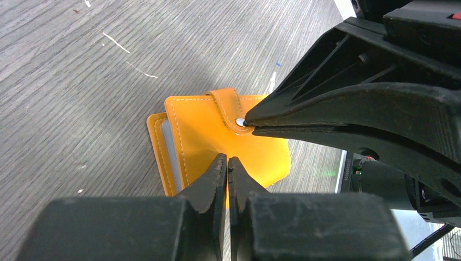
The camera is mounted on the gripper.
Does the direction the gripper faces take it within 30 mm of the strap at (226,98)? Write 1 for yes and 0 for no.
1
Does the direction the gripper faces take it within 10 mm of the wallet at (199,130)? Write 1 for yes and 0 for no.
0
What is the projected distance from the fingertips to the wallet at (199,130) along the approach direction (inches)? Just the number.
0.4
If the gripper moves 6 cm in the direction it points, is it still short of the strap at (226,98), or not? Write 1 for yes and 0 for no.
0
